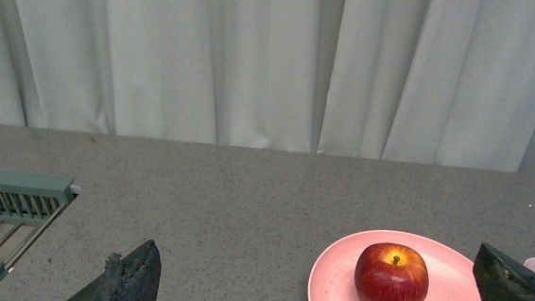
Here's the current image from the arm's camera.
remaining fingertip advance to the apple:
21cm.
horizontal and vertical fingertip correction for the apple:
Right by 10cm, then down by 20cm.
